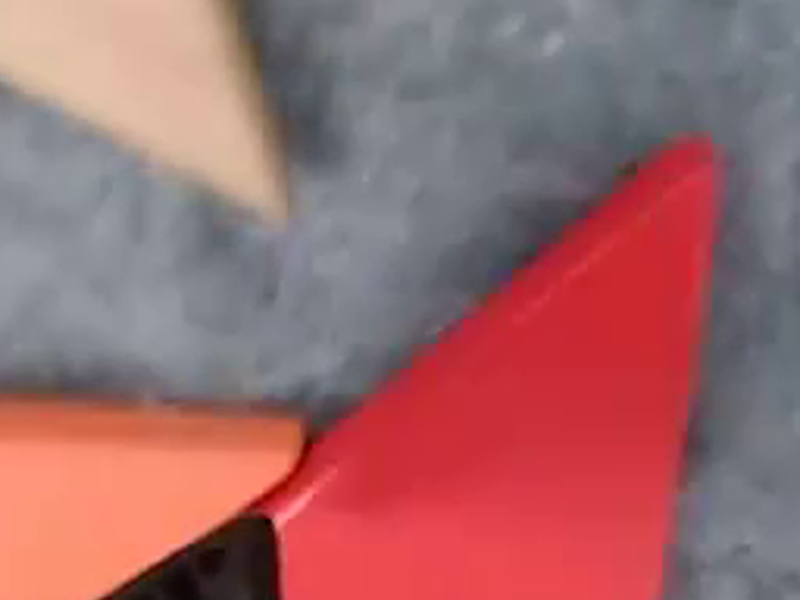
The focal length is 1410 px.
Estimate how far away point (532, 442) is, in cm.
13.4
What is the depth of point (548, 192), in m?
0.130
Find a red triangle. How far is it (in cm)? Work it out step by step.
Pixel: (476, 529)
Edge pixels: (275, 491), (668, 549)
Span in the image = √((668 − 275)² + (549 − 491)²) = 397 px
Physical span ≈ 3.9 cm
Distance = focal length × physical span ÷ span in the image = 1410 × 3.9 ÷ 397 = 13.9 cm
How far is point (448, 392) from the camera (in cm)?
13.1
